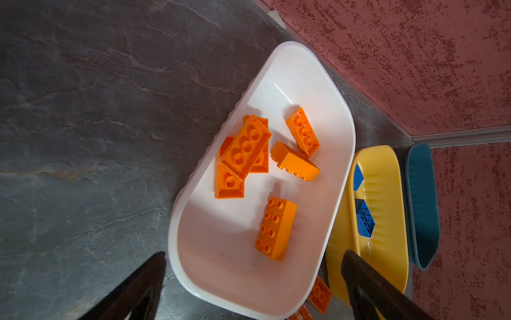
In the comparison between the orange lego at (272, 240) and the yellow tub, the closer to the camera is the orange lego.
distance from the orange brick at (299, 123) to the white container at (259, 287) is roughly 8 inches
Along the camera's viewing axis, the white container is 8 inches out.
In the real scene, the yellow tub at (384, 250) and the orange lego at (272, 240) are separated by 11 inches, point to point.
